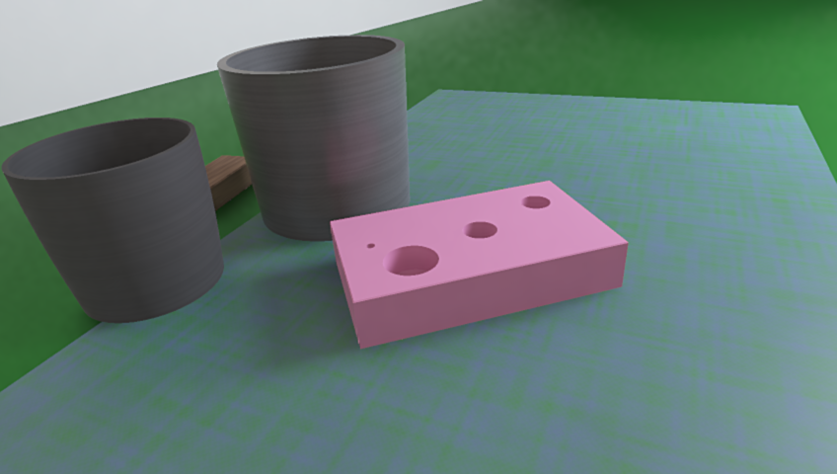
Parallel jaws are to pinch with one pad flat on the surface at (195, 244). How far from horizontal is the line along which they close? 5°
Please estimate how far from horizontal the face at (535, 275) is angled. 90°
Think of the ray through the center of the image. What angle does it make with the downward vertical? 60°
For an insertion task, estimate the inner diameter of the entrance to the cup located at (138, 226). 8 centimetres
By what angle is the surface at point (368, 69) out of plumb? 3°
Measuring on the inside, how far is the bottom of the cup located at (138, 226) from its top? 7 centimetres
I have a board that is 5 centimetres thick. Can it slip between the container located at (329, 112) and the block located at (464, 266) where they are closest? no
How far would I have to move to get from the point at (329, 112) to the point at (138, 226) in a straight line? 10 centimetres
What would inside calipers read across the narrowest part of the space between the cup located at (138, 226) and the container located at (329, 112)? 3 centimetres
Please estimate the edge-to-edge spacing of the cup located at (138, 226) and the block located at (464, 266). 6 centimetres
